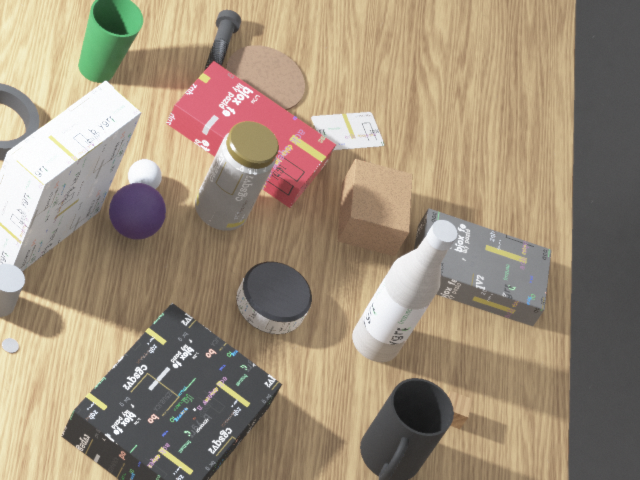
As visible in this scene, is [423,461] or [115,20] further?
[115,20]

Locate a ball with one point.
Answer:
(137, 211)

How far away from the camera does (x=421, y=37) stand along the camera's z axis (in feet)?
10.488

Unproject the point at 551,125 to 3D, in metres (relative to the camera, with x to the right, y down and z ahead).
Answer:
(0.305, -0.151, 3.180)

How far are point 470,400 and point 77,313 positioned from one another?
47.2 centimetres

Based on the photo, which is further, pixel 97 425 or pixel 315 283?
pixel 315 283

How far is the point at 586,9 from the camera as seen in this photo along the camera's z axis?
4.440 m

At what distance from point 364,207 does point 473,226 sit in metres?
0.149

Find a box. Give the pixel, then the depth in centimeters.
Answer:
(242, 103), 297.6 centimeters

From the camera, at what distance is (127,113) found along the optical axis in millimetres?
2703

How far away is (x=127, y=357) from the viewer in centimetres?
268.4

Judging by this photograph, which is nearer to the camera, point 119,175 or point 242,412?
point 242,412

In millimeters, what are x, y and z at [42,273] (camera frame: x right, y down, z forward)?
(-320, 39, 2782)

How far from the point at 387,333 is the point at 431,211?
0.726 feet

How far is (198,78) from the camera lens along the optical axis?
2977 mm

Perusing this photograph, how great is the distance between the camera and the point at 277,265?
2.854 metres

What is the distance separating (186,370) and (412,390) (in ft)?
0.855

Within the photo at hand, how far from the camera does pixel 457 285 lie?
2.931 metres

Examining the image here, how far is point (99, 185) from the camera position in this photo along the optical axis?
9.123 ft
